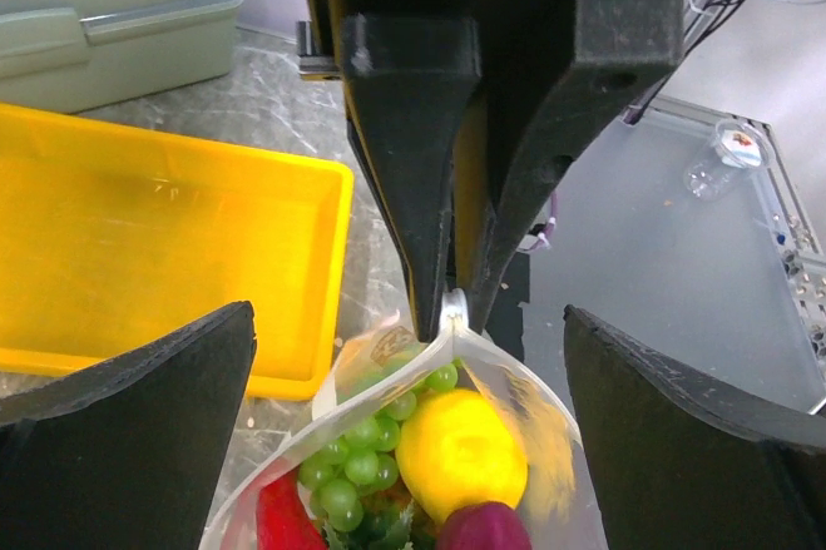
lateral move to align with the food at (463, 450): Right 23 millimetres.
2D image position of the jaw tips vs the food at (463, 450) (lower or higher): Higher.
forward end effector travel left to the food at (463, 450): 13 millimetres.
